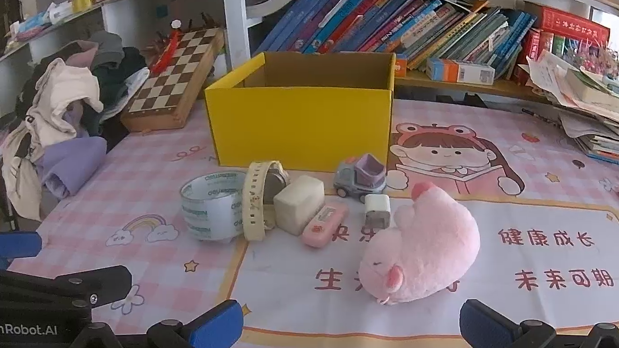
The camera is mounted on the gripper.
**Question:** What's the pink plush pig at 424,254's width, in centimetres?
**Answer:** Around 7.2 cm across.

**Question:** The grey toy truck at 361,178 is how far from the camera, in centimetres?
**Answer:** 37.8 cm, roughly.

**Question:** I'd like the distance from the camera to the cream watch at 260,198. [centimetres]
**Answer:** I'd say 30.6 cm.

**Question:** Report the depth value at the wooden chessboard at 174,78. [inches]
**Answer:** Maybe 22.3 in.

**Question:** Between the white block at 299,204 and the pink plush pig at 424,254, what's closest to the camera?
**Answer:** Closer: the pink plush pig

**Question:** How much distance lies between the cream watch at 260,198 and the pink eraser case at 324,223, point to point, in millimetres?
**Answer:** About 69 mm.

